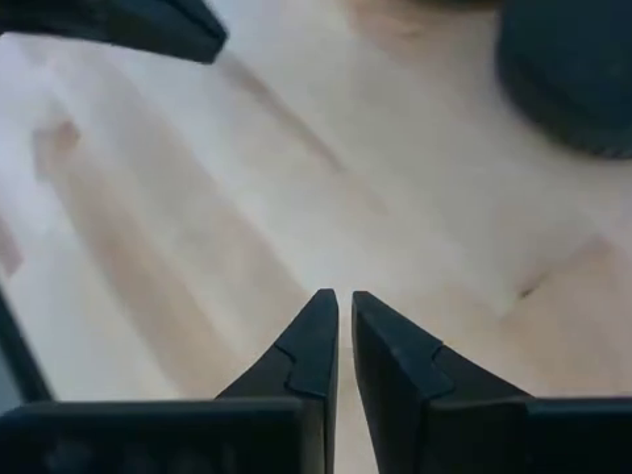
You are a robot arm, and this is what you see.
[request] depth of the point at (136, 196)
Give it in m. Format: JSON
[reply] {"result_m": 0.215}
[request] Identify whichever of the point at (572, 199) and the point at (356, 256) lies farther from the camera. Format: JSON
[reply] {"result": "point at (356, 256)"}
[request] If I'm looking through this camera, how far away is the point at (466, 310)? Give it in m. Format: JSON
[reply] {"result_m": 0.152}
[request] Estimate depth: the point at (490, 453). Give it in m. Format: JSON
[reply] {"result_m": 0.041}
